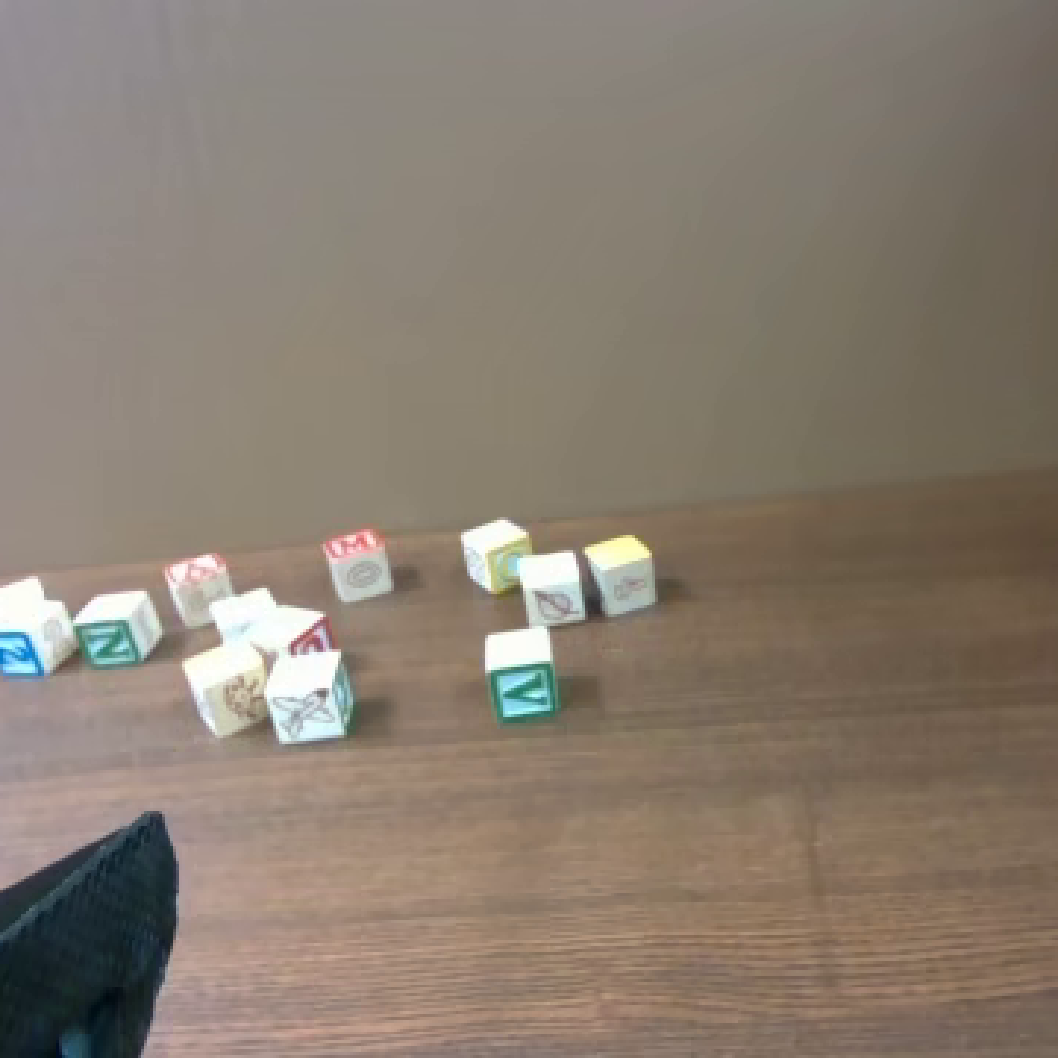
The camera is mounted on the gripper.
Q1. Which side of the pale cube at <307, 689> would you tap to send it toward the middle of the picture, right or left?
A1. left

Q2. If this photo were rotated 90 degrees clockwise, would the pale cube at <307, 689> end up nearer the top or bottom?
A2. top

